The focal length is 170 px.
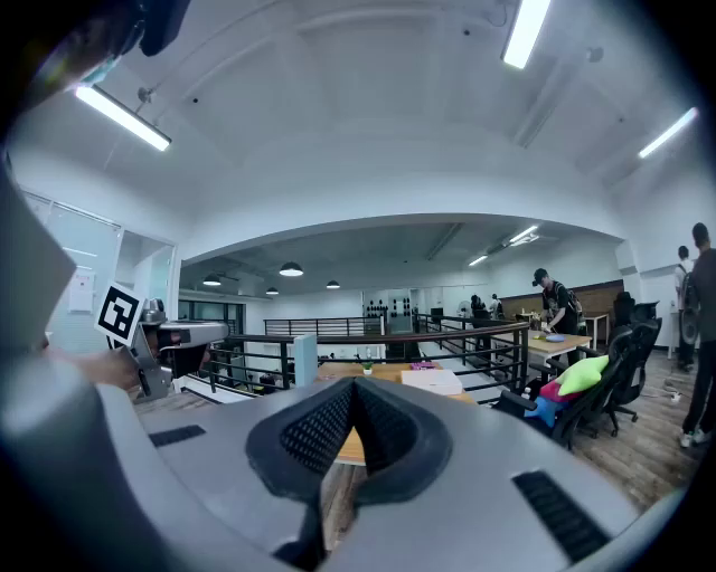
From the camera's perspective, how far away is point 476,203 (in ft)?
4.75

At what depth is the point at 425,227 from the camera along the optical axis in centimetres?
409.8

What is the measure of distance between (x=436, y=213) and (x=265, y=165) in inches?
93.43

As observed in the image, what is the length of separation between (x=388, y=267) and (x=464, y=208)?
15.200 ft

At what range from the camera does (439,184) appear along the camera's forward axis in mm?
1543

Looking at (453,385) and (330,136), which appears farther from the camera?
(330,136)

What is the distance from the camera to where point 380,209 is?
5.199ft

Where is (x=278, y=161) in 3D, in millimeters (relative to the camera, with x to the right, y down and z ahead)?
(-1108, -1839, 1878)

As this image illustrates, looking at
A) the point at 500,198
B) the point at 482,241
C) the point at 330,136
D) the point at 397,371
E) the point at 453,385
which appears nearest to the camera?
the point at 453,385

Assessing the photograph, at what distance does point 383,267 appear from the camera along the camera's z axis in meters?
6.12

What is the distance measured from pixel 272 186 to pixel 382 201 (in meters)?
1.46

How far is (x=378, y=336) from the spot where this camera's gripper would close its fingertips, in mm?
1486

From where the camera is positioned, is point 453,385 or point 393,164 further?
point 393,164

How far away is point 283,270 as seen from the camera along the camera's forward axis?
3.36 meters

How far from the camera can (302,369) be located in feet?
3.06

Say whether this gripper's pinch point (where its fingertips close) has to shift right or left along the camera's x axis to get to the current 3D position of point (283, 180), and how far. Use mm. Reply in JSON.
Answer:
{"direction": "left", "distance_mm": 943}

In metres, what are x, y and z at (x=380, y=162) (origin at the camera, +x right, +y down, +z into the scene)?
(0.272, -1.527, 1.677)

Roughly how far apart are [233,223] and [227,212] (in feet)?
0.96

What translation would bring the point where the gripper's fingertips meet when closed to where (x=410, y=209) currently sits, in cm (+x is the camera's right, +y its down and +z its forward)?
(52.8, -88.7, 143.5)

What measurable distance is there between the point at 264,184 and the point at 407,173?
72.20 inches

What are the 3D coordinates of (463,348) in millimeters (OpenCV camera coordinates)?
(1916, 994, 2687)

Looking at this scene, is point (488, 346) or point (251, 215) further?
point (488, 346)

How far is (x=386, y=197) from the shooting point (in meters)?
1.60

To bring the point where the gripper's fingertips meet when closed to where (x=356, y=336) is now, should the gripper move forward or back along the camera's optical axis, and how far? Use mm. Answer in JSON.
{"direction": "forward", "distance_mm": 1457}

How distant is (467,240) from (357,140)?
438.4 centimetres

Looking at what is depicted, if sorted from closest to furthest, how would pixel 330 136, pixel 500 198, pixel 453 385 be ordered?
pixel 453 385 → pixel 500 198 → pixel 330 136

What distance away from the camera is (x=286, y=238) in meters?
1.89
